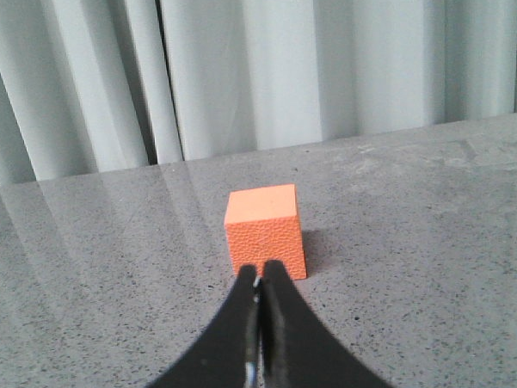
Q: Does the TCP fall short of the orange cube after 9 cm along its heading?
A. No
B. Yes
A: B.
